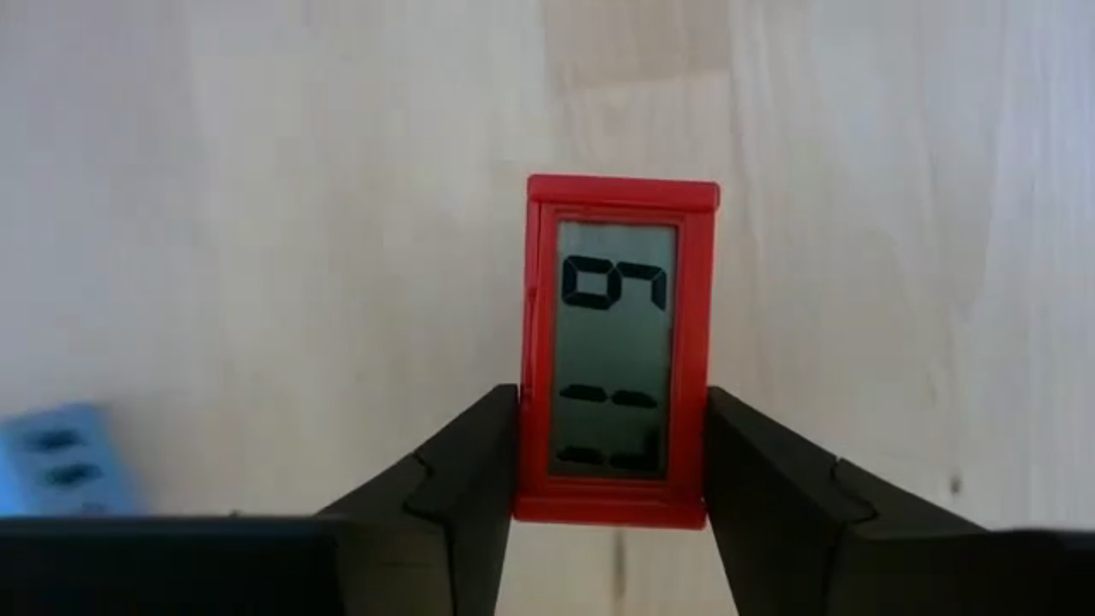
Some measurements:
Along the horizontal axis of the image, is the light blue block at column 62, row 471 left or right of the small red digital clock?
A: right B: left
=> B
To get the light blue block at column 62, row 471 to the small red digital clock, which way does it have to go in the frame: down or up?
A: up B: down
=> A
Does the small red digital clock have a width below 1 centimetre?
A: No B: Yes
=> A
